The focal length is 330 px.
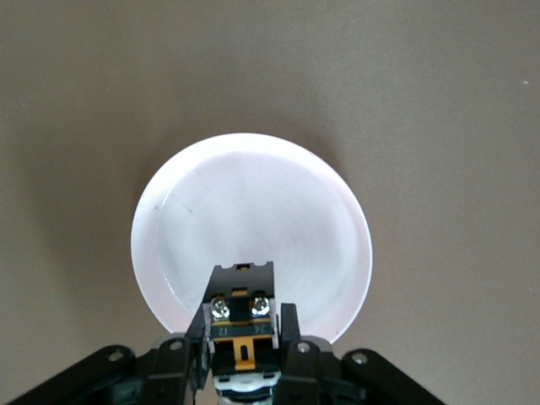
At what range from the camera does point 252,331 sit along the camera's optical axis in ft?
0.448

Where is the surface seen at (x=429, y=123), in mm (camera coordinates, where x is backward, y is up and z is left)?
(-228, 56, -111)

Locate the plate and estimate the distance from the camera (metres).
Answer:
[254, 211], 0.253 metres

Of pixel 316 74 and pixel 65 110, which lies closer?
pixel 316 74

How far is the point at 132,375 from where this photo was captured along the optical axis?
108 millimetres

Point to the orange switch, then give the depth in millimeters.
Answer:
(243, 324), 138 millimeters

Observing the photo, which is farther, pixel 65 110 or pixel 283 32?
pixel 65 110

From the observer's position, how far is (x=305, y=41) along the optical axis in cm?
22.9

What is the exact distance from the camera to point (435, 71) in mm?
221

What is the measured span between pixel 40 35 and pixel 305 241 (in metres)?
0.264

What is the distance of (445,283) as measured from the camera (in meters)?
0.247

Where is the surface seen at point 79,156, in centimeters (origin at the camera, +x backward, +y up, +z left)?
(-27.0, 3.9, 16.0)

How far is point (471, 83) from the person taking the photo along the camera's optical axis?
0.219 m

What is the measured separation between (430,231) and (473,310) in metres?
0.072

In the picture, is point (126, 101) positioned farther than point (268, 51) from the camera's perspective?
Yes

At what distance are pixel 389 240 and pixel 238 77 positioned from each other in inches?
6.56

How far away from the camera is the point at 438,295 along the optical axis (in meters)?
0.250

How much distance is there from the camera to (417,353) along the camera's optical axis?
0.261m

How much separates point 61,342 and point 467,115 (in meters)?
0.397
